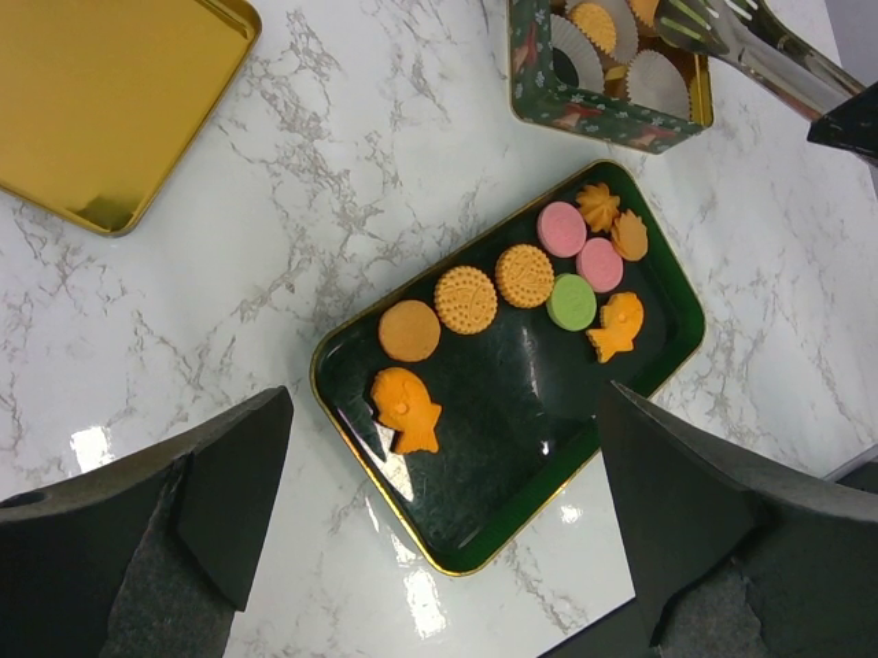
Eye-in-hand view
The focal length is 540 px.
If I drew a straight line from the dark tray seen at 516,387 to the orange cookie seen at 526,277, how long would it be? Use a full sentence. Between the dark tray seen at 516,387 and the orange cookie seen at 526,277, the distance is 81mm.
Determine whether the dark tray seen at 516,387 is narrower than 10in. Yes.
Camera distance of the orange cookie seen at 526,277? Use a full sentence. Relative to the camera, the orange cookie seen at 526,277 sits at a depth of 398mm.
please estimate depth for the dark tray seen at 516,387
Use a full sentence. From the lens, the dark tray seen at 516,387 is about 397mm away.
